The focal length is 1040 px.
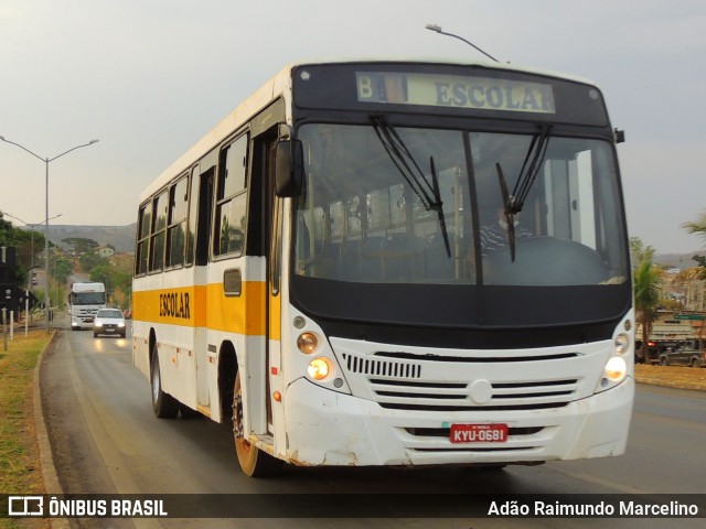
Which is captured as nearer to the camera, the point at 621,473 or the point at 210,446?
the point at 621,473

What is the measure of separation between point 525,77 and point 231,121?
302 centimetres

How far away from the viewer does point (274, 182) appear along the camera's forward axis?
823 centimetres

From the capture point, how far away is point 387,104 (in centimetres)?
747

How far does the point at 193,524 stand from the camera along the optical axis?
24.4ft

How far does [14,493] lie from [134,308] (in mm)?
8554

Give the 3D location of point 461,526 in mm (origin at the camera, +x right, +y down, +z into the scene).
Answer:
(743, 1791, 7098)

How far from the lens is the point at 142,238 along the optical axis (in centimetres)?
1605

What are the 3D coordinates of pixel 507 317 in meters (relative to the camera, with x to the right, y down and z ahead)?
(1.06, 0.37, 7.10)

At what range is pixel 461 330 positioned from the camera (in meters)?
7.00

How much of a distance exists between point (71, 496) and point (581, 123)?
5.07 metres

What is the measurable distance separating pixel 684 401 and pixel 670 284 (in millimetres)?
16660

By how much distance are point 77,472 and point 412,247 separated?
14.9ft

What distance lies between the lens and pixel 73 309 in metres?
65.4

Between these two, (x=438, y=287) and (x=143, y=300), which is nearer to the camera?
(x=438, y=287)

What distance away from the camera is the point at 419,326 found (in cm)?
695

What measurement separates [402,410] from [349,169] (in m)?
1.72

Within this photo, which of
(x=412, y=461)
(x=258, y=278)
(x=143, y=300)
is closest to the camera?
(x=412, y=461)

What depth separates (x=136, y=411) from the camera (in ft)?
50.2

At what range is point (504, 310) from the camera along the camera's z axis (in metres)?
7.12

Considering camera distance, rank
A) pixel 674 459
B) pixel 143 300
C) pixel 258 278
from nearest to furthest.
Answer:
1. pixel 258 278
2. pixel 674 459
3. pixel 143 300

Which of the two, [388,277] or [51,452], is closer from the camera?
[388,277]

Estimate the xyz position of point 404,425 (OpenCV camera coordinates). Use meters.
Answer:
(0.34, 1.07, 6.86)
